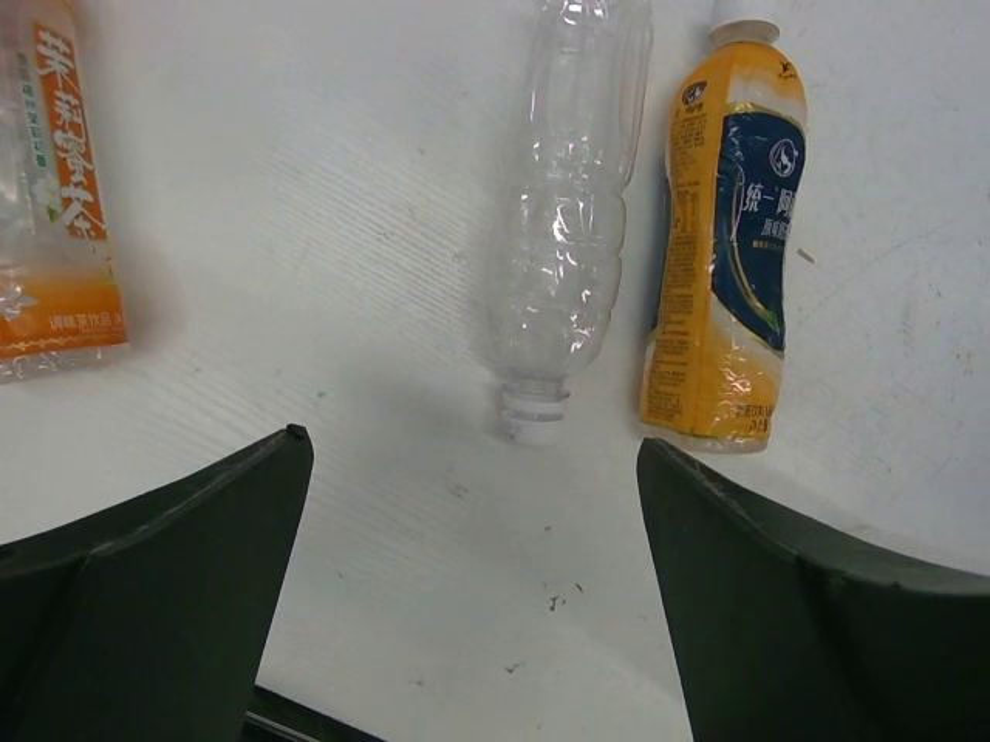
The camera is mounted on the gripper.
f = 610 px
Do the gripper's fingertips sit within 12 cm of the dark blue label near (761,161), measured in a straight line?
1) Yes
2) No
2
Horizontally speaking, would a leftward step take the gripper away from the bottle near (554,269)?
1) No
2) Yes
2
